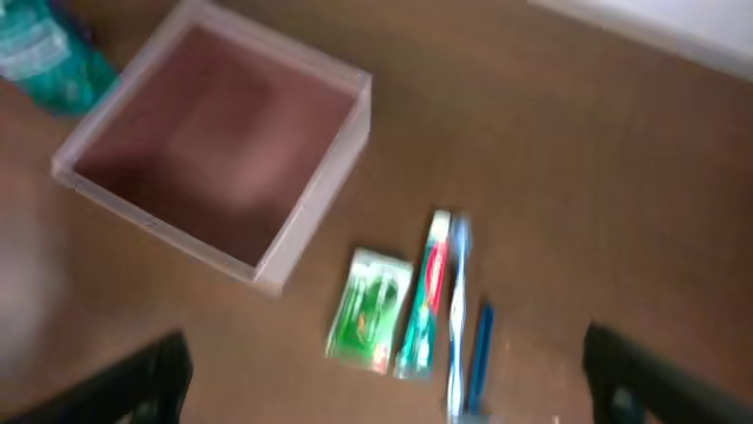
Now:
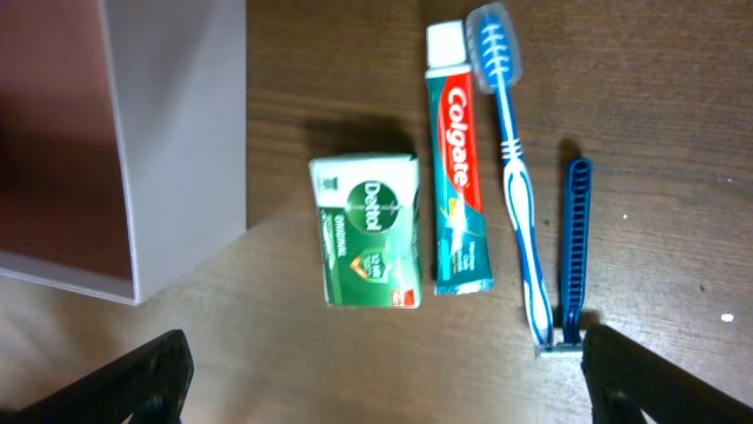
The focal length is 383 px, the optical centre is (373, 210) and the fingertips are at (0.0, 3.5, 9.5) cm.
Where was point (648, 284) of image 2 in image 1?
[516, 392]
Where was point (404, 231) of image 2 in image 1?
[393, 317]
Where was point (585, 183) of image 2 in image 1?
[489, 327]
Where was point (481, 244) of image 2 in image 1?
[430, 347]
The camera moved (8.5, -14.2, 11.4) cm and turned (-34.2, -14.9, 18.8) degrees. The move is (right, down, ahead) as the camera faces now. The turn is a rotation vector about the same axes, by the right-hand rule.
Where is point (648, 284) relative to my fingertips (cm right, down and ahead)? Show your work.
In image 1: (516, 392)
Lens distortion: small
With the camera's turn undone = (516, 392) rotated by (34.2, 14.9, -18.8) degrees = (651, 84)
Parallax in y = 84 - 284 = -200 px
Pixels from centre = 84 - 210 = -126 px
Depth = (focal length * move down - pixels from centre * move ahead) / parallax = (383 * (-14.2) - (-126) * 11.4) / (-200) = (-5438.6 - (-1436.4)) / (-200) = -4002.2 / (-200) = 20.0 cm
Right of the camera ≈ 14.6 cm
Down from the camera ≈ 3.9 cm
Offset = (right, down, depth) - fingertips = (14.6, 3.9, 20.0) - (0.0, 3.5, 9.5) = (14.6, 0.4, 10.5) cm
Between the fingers? no
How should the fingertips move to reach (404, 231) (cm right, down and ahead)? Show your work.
In image 1: (393, 317)
Lens distortion: small
With the camera's turn undone = (393, 317) rotated by (34.2, 14.9, -18.8) degrees = (496, 52)
Parallax in y = 52 - 231 = -179 px
Pixels from centre = 52 - 210 = -158 px
Depth = (focal length * move down - pixels from centre * move ahead) / parallax = (383 * (-14.2) - (-158) * 11.4) / (-179) = (-5438.6 - (-1801.2)) / (-179) = -3637.4 / (-179) = 20.3 cm
Right of the camera = (x - centre x) * depth / focal length = (404 - 373) * 20.3 / 383 = 1.6 cm
Down from the camera = (y - centre y) * depth / focal length = (231 - 210) * 20.3 / 383 = 1.1 cm
Offset = (right, down, depth) - fingertips = (1.6, 1.1, 20.3) - (0.0, 3.5, 9.5) = (1.6, -2.4, 10.8) cm
Between the fingers? no
